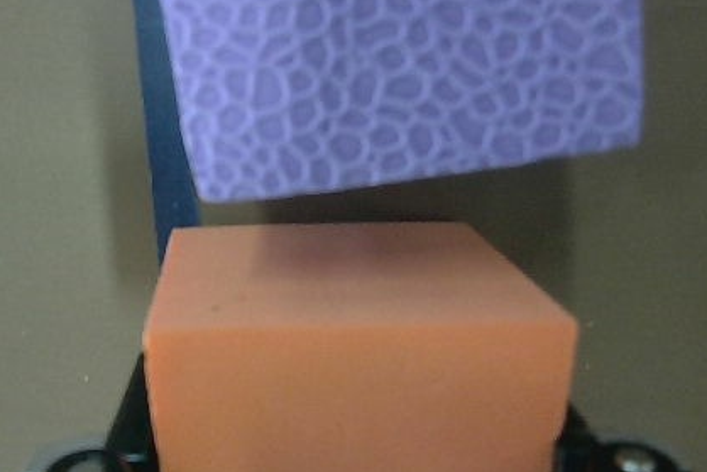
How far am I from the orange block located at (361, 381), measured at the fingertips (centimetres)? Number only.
4.6

